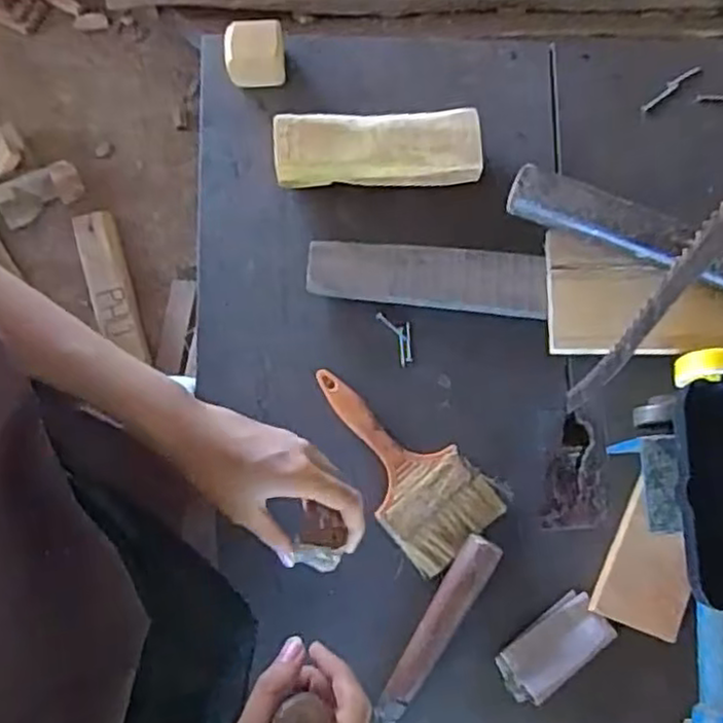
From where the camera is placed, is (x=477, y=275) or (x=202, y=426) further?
(x=477, y=275)

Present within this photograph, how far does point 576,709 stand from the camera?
55.8 cm

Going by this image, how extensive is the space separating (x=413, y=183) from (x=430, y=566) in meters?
0.331

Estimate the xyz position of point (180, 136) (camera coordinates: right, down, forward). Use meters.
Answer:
(-0.358, -0.442, 1.495)

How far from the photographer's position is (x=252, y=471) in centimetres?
44.4

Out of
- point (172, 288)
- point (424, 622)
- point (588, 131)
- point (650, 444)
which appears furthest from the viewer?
point (172, 288)

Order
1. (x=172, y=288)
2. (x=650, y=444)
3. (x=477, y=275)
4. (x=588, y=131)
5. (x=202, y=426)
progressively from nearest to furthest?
1. (x=650, y=444)
2. (x=202, y=426)
3. (x=477, y=275)
4. (x=588, y=131)
5. (x=172, y=288)

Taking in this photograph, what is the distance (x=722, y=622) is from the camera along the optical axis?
0.347m

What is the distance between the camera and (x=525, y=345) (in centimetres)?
61.3

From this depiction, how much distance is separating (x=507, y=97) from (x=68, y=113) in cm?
110.6

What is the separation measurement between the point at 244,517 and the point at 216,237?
289 mm

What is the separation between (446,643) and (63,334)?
0.365m

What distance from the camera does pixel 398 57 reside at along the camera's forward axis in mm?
672

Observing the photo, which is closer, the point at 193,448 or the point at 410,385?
the point at 193,448

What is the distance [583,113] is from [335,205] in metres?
0.259

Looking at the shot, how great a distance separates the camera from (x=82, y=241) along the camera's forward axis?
1.404 meters

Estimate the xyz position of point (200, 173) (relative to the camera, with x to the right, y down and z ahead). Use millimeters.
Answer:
(-144, -166, 668)

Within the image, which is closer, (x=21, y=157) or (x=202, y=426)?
(x=202, y=426)

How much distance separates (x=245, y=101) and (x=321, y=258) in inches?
6.38

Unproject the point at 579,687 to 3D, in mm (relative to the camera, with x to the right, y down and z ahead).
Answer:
(183, 273, 564)

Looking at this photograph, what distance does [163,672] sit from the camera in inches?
15.36

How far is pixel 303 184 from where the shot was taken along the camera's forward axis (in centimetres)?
64.5

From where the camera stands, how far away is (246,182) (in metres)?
0.665
